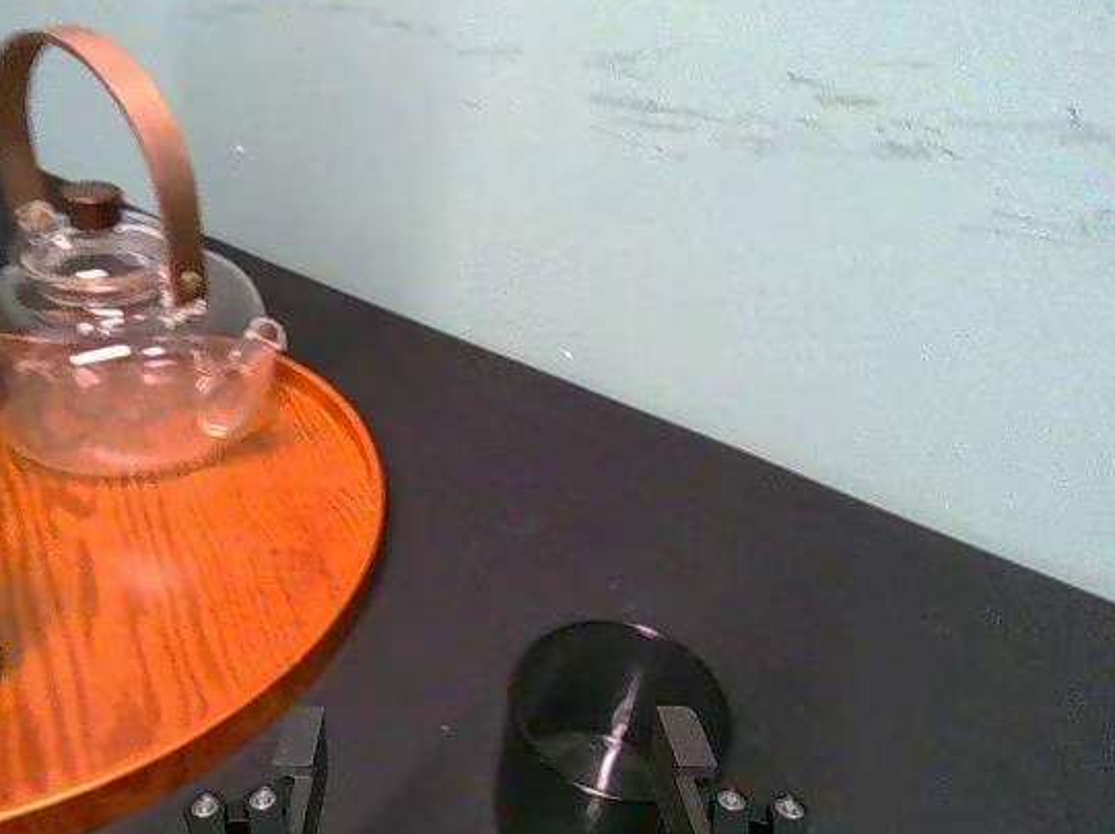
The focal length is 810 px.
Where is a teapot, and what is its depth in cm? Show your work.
Position in the image: (120, 351)
Endpoints: (113, 473), (150, 78)
Apparent span = √((150 - 113)² + (473 - 78)²) = 397 px
Actual span ≈ 16.8 cm
Depth = focal length × actual span / apparent span = 810 × 16.8 / 397 = 34.3 cm
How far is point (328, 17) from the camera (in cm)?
49.6
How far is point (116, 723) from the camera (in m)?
0.278
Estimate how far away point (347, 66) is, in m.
0.505
